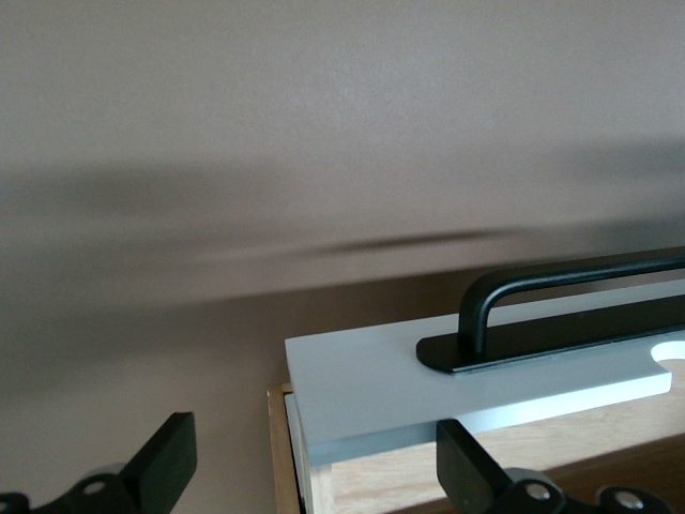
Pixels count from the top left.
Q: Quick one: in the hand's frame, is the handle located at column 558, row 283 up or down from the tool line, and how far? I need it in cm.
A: Up 5.0 centimetres.
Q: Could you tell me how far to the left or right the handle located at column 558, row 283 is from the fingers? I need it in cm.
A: Right 10.6 centimetres.
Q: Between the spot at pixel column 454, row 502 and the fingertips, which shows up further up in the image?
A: The fingertips.
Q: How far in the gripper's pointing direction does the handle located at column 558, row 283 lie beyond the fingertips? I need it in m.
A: Roughly 0.027 metres.
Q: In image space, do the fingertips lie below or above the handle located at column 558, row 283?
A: Below.
